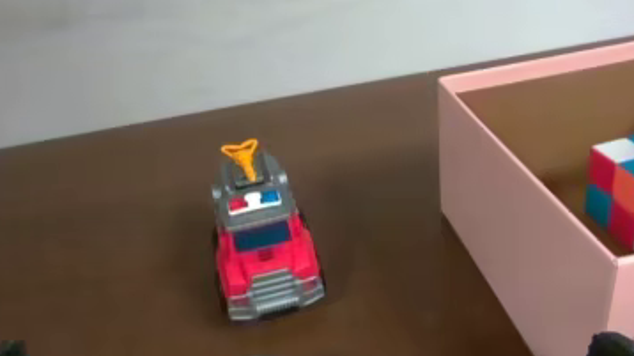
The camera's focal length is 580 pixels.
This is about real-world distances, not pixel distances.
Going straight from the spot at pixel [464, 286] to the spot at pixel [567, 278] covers 0.111m.
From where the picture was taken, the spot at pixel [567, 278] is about 0.245m away.
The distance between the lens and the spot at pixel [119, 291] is 0.391m.
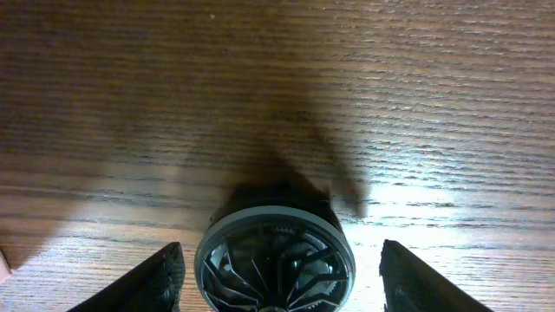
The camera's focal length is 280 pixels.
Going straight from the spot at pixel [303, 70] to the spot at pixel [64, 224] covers 0.111m.
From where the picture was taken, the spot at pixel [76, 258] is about 0.118m away.
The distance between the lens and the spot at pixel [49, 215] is 0.110m.
